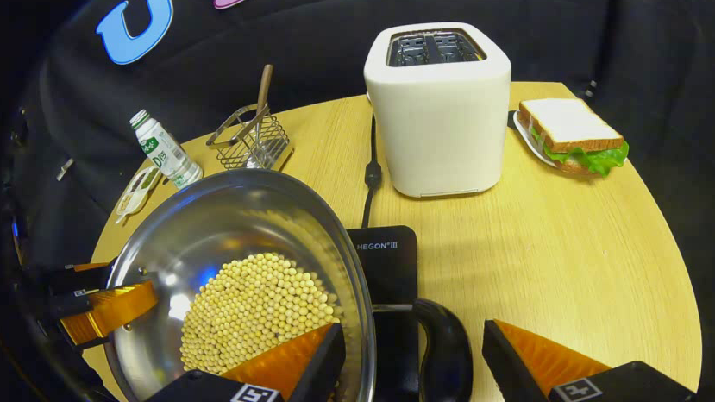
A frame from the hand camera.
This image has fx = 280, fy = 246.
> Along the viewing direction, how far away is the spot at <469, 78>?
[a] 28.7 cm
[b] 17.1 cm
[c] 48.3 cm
b
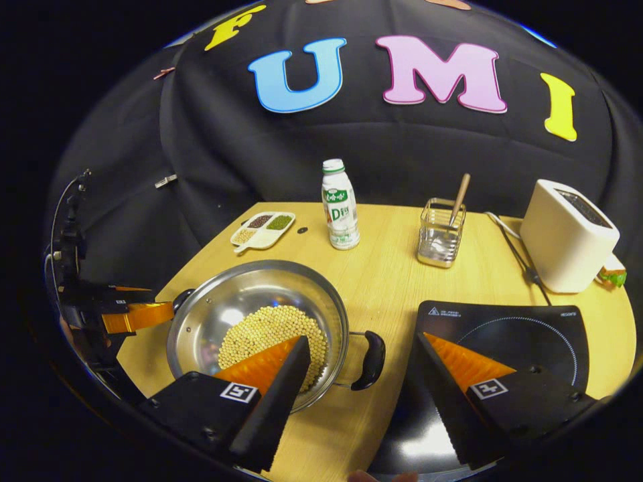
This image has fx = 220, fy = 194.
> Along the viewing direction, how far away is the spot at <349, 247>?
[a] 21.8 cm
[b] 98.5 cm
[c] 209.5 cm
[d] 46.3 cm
d
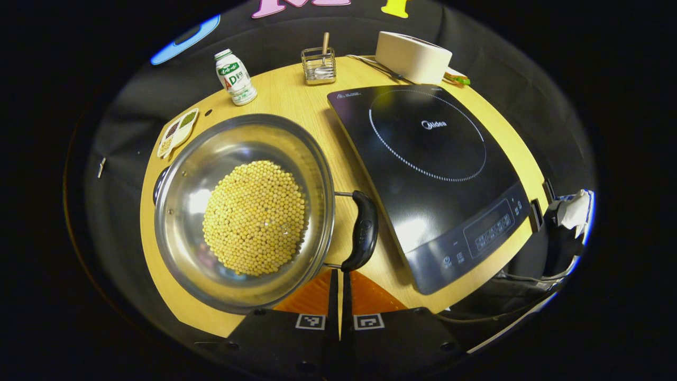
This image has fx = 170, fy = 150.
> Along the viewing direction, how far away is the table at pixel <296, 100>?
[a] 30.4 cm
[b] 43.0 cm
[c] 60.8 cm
a
